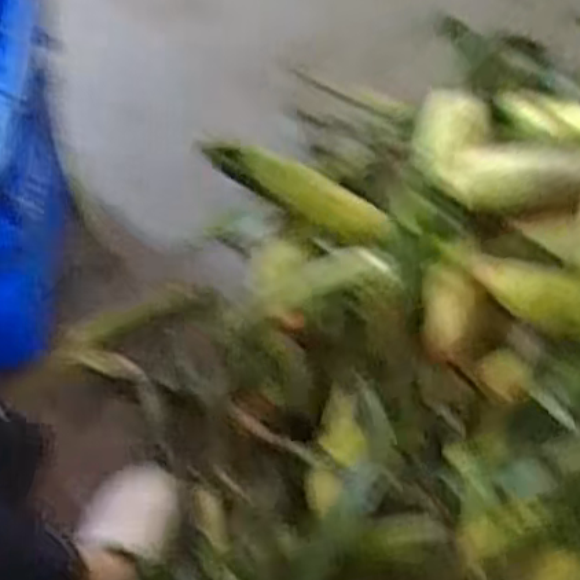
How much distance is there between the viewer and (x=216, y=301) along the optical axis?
908mm

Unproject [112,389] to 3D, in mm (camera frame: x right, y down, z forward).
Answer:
(-192, 107, 921)

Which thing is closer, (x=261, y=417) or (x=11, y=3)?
(x=261, y=417)

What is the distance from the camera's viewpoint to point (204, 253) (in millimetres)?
1097

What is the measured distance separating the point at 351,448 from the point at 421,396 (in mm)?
80

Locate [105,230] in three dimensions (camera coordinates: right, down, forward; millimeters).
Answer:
(-239, -77, 1113)

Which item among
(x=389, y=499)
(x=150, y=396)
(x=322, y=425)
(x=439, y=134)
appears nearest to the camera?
(x=389, y=499)

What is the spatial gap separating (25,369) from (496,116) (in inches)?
25.10

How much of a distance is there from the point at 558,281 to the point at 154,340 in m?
0.444

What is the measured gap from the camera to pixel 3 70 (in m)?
1.034

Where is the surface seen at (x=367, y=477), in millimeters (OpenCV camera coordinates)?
(69, 167, 763)

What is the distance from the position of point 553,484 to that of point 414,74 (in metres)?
0.739

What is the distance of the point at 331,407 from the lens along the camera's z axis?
0.803 m

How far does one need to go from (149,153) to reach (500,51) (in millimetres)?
484

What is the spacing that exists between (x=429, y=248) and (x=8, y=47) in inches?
21.32

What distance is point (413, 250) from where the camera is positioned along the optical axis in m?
0.846

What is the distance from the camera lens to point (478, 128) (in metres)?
1.061

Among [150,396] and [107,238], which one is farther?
[107,238]

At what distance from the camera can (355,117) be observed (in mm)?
1278

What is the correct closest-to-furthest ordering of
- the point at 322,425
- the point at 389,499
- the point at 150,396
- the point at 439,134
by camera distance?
the point at 389,499 < the point at 322,425 < the point at 150,396 < the point at 439,134

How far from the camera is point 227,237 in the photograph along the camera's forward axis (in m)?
1.072

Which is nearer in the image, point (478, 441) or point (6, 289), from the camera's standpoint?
point (478, 441)

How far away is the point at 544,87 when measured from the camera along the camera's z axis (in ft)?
3.645
